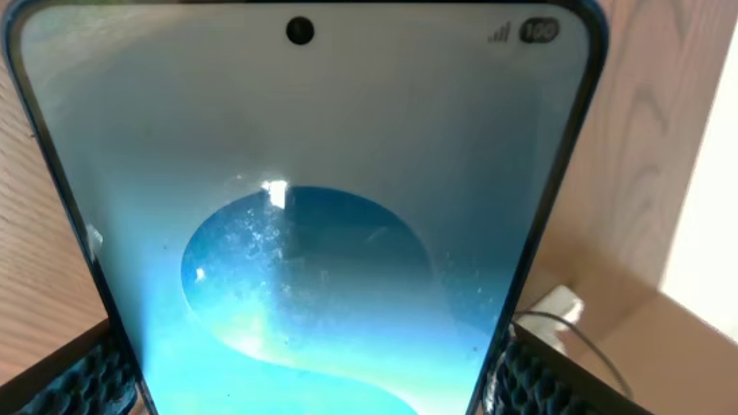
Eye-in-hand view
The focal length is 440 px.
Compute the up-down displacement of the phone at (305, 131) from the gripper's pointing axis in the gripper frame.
up 0.052 m
